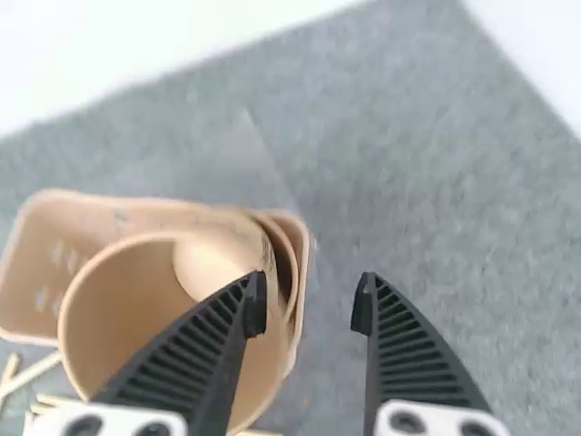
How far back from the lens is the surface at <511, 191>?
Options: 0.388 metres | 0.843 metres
0.388 metres
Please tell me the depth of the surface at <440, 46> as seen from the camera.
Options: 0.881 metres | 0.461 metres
0.461 metres
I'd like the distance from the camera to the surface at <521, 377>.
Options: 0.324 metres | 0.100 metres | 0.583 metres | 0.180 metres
0.324 metres
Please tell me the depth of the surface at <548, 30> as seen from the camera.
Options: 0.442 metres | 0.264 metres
0.442 metres
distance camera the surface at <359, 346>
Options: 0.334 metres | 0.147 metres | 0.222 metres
0.334 metres
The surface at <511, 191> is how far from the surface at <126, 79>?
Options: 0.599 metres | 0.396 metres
0.396 metres
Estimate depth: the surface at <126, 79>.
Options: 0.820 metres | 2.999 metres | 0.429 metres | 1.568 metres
0.429 metres
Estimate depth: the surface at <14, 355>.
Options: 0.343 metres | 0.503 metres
0.343 metres
